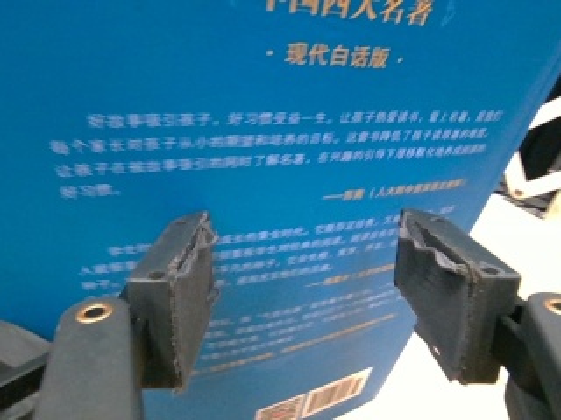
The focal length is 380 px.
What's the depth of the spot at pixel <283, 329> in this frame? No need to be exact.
0.15 metres
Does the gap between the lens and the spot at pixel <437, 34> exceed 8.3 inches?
no
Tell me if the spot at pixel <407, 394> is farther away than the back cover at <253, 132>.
yes
